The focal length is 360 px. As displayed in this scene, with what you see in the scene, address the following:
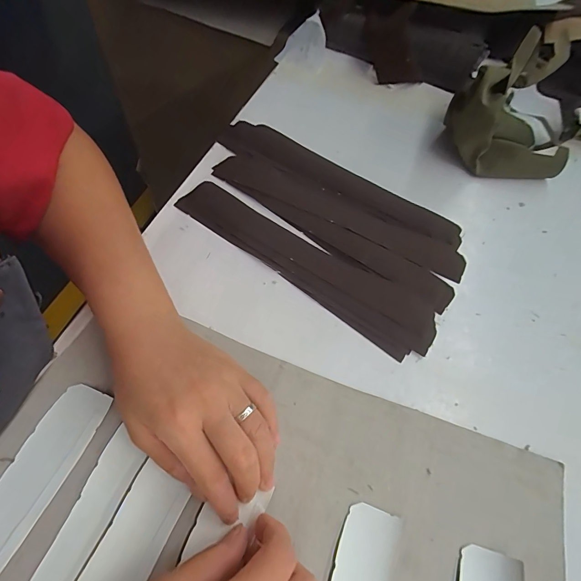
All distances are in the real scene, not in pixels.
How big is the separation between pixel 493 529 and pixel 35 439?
0.302 metres

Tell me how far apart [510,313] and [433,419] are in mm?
129

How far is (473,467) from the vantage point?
0.833 feet

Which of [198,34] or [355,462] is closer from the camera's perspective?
[355,462]

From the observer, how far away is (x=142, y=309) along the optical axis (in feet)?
0.821

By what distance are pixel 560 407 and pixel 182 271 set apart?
0.329 metres

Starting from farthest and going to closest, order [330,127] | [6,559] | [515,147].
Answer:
[330,127] → [515,147] → [6,559]

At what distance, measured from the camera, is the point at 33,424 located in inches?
9.66

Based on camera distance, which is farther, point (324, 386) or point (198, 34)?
point (198, 34)

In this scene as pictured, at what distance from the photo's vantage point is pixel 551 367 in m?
0.298

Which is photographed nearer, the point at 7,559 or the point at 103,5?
the point at 7,559

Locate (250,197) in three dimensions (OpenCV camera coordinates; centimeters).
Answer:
(-4.1, -9.7, 37.9)

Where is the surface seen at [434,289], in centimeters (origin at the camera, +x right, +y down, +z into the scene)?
(13.1, -0.1, 33.2)

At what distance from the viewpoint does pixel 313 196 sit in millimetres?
380

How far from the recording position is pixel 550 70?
1.350 feet

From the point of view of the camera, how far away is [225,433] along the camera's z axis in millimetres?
208

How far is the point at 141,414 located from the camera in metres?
0.218

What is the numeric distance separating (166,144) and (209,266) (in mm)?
720

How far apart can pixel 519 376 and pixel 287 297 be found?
199mm

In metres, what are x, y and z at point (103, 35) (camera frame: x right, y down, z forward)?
(-0.418, -0.568, 0.814)

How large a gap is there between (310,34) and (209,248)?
38.9 centimetres

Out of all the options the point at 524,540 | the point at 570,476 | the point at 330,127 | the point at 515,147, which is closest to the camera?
the point at 524,540

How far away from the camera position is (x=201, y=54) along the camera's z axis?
0.727 metres
